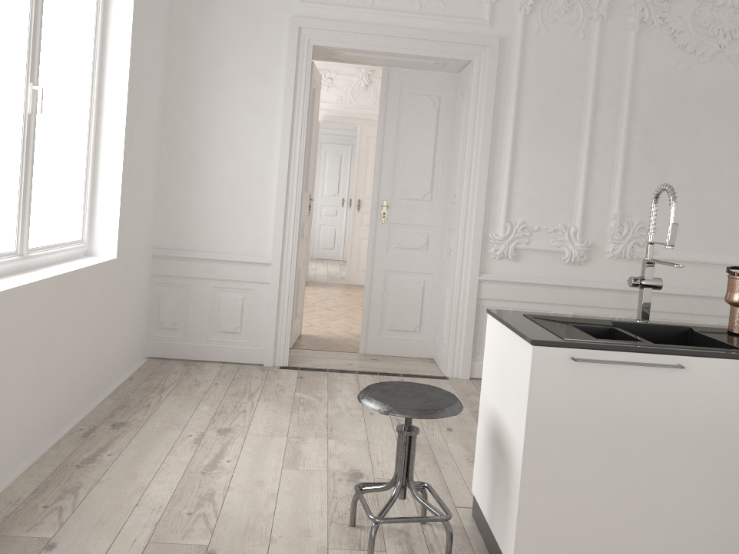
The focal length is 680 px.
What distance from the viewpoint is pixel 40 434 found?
324 centimetres

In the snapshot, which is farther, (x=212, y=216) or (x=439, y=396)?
(x=212, y=216)

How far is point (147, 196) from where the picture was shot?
4718 millimetres

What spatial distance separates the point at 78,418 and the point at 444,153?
3416 mm

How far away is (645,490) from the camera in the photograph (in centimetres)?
233

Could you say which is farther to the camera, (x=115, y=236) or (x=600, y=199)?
(x=600, y=199)

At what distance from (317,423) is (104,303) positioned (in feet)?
4.67

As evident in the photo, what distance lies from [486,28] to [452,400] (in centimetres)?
339

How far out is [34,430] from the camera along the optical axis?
317 cm

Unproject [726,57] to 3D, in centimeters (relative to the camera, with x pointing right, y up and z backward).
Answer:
(275, 169, -512)

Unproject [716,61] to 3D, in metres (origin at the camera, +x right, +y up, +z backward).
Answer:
(2.68, 1.66, -5.12)

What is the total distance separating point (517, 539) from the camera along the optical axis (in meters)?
2.32

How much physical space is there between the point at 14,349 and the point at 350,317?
484 cm

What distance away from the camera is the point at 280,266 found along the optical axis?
5.07 meters

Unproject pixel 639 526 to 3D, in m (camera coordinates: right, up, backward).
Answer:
(0.91, -0.84, -2.35)

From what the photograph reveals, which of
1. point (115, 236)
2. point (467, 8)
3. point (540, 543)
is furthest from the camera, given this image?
point (467, 8)

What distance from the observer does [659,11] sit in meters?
5.03

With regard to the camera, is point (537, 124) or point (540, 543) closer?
point (540, 543)

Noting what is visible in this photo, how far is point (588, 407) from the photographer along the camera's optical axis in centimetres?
229

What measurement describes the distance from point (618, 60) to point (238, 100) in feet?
9.50

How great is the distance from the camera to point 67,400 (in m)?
3.55

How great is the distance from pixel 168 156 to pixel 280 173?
83 cm

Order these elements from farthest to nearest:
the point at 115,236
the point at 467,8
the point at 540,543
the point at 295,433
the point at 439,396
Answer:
1. the point at 467,8
2. the point at 115,236
3. the point at 295,433
4. the point at 439,396
5. the point at 540,543
